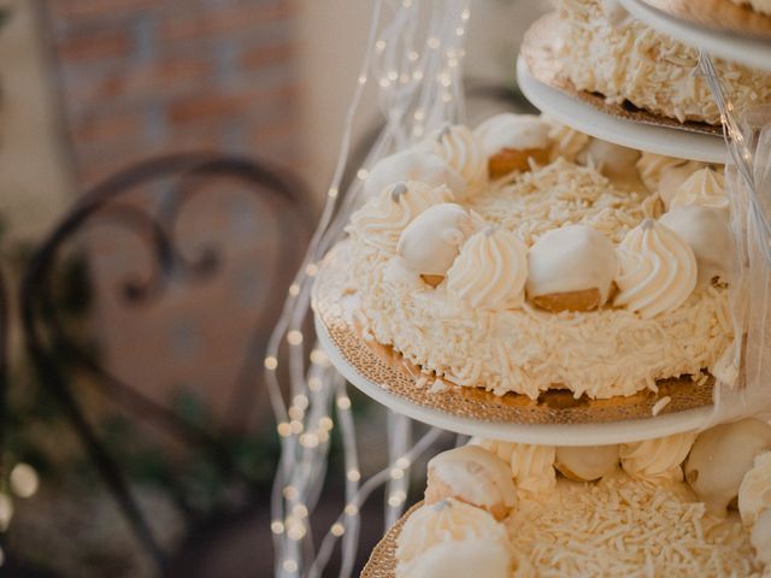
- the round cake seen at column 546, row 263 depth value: 972 millimeters
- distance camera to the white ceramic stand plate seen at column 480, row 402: 979 millimeters
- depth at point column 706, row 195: 1032 millimeters
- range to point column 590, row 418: 959 millimeters
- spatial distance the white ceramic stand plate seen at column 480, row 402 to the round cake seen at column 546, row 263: 91 millimeters
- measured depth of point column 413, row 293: 1012 millimeters
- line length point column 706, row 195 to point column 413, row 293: 194 millimeters
